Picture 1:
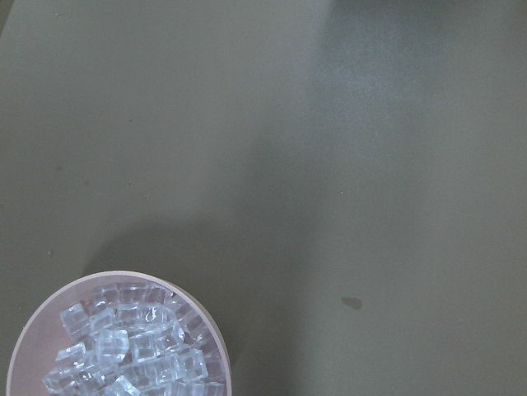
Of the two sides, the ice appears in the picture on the left.
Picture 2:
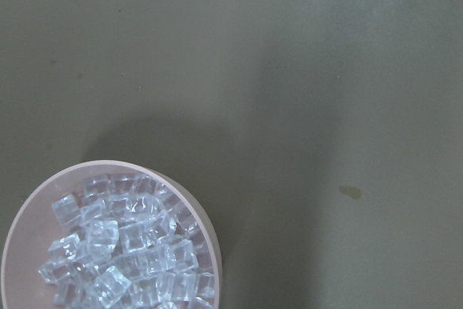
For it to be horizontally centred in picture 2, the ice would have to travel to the right.
